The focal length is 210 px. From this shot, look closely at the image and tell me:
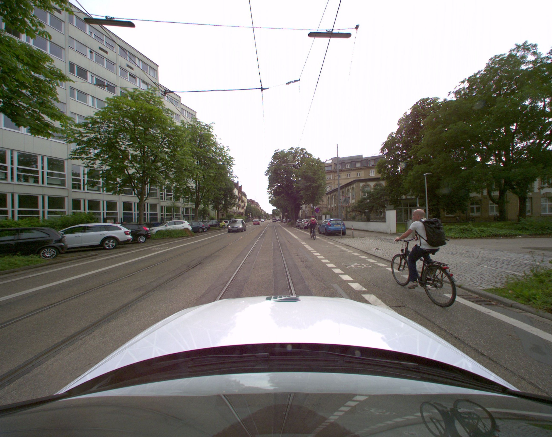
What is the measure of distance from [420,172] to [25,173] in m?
42.0

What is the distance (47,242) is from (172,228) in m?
12.3

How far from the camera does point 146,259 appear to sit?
8315 millimetres

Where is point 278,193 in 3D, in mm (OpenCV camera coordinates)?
(-390, -5294, 46453)

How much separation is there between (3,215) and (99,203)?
791cm

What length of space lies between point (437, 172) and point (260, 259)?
18029 mm

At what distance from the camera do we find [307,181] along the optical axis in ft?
82.5

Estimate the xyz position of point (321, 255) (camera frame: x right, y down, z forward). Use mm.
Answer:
(1709, 1550, 8461)

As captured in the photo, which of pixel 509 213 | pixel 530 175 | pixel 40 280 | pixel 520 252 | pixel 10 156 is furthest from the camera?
pixel 509 213

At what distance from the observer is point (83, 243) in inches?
438

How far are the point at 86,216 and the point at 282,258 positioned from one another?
21.0 m

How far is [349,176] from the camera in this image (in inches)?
2508

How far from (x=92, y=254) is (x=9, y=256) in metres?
2.43

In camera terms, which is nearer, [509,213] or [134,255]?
[134,255]

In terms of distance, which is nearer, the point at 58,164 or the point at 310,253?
the point at 310,253

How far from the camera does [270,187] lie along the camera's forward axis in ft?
151

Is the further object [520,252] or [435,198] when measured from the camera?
[435,198]

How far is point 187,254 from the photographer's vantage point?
30.1 ft

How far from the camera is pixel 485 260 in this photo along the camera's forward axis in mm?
6778

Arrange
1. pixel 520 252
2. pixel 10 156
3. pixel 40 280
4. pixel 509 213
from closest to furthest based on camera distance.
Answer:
1. pixel 40 280
2. pixel 520 252
3. pixel 10 156
4. pixel 509 213

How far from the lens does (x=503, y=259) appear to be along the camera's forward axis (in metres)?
6.75

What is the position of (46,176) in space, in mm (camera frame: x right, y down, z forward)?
(-22447, -3891, 19879)

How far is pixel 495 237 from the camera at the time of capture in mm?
12042
